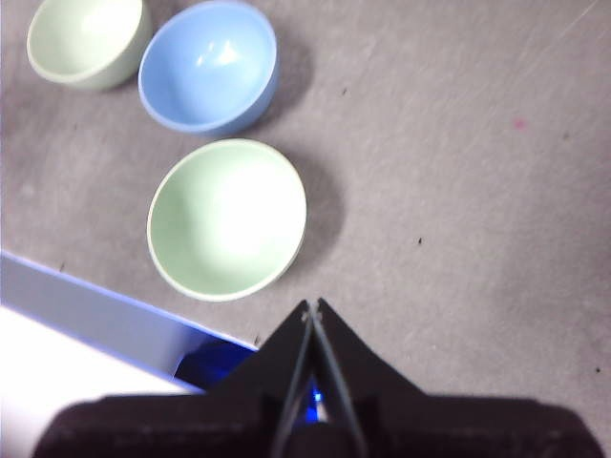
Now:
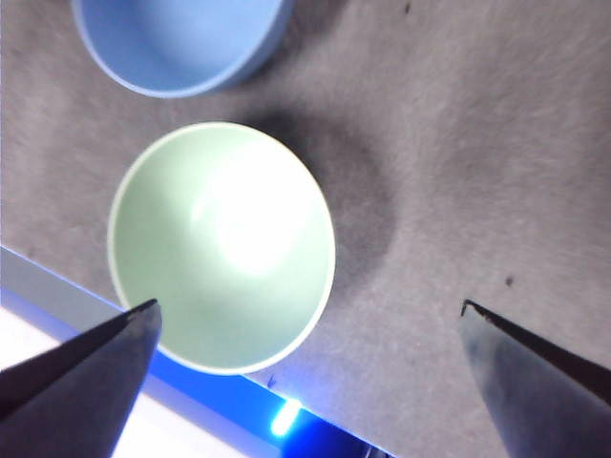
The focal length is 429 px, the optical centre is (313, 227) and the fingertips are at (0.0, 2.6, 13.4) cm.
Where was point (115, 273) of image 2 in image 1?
[151, 248]
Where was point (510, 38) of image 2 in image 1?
[404, 103]
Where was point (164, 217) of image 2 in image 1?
[183, 217]
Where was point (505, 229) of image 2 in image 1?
[413, 209]
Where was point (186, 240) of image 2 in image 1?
[196, 237]
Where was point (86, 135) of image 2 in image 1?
[123, 177]
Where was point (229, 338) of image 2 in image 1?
[217, 286]
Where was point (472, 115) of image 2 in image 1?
[386, 145]
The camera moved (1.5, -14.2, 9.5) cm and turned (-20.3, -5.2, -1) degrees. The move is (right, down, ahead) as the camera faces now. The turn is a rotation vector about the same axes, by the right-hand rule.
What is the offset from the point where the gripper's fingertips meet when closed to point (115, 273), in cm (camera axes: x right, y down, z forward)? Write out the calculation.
Match in image 1: (151, 248)
Lens distortion: small
Without the rotation = (151, 248) rotated by (20.3, 5.2, 1) degrees = (189, 91)
Disparity in y = 91 - 273 = -182 px
Pixels from centre = 91 - 227 = -136 px
Depth = (focal length * move down - pixels from centre * move ahead) / disparity = (429 * (-14.2) - (-136) * 9.5) / (-182) = (-6091.8 - (-1292)) / (-182) = -4799.8 / (-182) = 26.4 cm
Right of the camera = (x - centre x) * depth / focal length = (115 - 313) * 26.4 / 429 = -12.2 cm
Down from the camera = (y - centre y) * depth / focal length = (273 - 227) * 26.4 / 429 = 2.8 cm
From the fingertips = (right, down, depth) - fingertips = (-12.2, 2.8, 26.4) - (0.0, 2.6, 13.4) = (-12.2, 0.2, 13.0) cm
Would closing now pinch that exact spot? no
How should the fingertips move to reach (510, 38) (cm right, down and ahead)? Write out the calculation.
Match in image 1: (404, 103)
Lens distortion: small
Without the rotation = (404, 103) rotated by (20.3, 5.2, 1) degrees = (473, -94)
Disparity in y = -94 - 38 = -132 px
Pixels from centre = -94 - 227 = -321 px
Depth = (focal length * move down - pixels from centre * move ahead) / disparity = (429 * (-14.2) - (-321) * 9.5) / (-132) = (-6091.8 - (-3049.5)) / (-132) = -3042.3 / (-132) = 23.0 cm
Right of the camera = (x - centre x) * depth / focal length = (510 - 313) * 23.0 / 429 = 10.6 cm
Down from the camera = (y - centre y) * depth / focal length = (38 - 227) * 23.0 / 429 = -10.1 cm
From the fingertips = (right, down, depth) - fingertips = (10.6, -10.1, 23.0) - (0.0, 2.6, 13.4) = (10.6, -12.7, 9.6) cm
Would closing now pinch that exact spot? no
